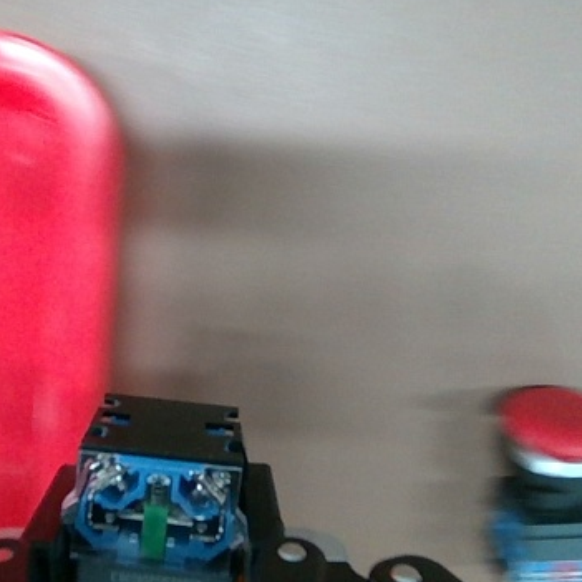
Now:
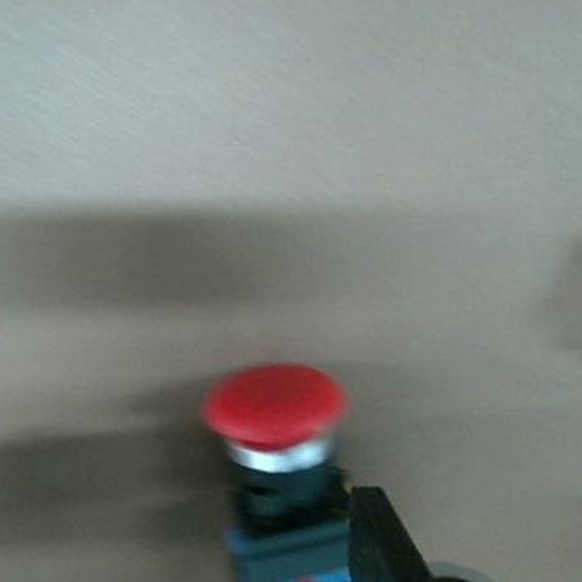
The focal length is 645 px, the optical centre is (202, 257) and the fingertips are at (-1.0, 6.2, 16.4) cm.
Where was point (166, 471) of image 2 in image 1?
[440, 457]
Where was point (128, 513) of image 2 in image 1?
[405, 483]
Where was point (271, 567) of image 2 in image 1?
[538, 548]
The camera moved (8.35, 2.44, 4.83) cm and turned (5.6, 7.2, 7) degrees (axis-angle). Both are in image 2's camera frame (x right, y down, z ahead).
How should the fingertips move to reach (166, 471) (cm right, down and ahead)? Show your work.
In image 1: (440, 457)
Lens distortion: small
With the camera's turn undone = (440, 457) rotated by (-5.6, -7.2, -7) degrees = (384, 493)
Parallax in x = 384 − 166 = 218 px
Pixels from centre = 384 − 202 = 182 px
Depth = (focal length × move right − pixels from centre × move ahead) ÷ parallax = (645 × 8.35 − 182 × 4.83) ÷ 218 = (5385.75 − 879.06) ÷ 218 = 4506.69 ÷ 218 = 20.7 cm
Right of the camera = (x − centre x) × depth ÷ focal length = (166 − 202) × 20.7 ÷ 645 = -1.2 cm
Down from the camera = (y − centre y) × depth ÷ focal length = (471 − 257) × 20.7 ÷ 645 = 6.9 cm
From the fingertips = (right, down, depth) − fingertips = (-1.2, 6.9, 20.7) − (-1.0, 6.2, 16.4) = (-0.2, 0.7, 4.3) cm
Between the fingers? no
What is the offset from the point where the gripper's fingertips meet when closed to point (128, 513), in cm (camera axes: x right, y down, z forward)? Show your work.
In image 1: (405, 483)
Lens distortion: small
With the camera's turn undone = (405, 483) rotated by (-5.6, -7.2, -7) degrees = (354, 525)
Parallax in x = 354 − 128 = 226 px
Pixels from centre = 354 − 202 = 152 px
Depth = (focal length × move right − pixels from centre × move ahead) ÷ parallax = (645 × 8.35 − 152 × 4.83) ÷ 226 = (5385.75 − 734.16) ÷ 226 = 4651.59 ÷ 226 = 20.6 cm
Right of the camera = (x − centre x) × depth ÷ focal length = (128 − 202) × 20.6 ÷ 645 = -2.4 cm
Down from the camera = (y − centre y) × depth ÷ focal length = (513 − 257) × 20.6 ÷ 645 = 8.2 cm
From the fingertips = (right, down, depth) − fingertips = (-2.4, 8.2, 20.6) − (-1.0, 6.2, 16.4) = (-1.4, 2.0, 4.2) cm
Between the fingers? no
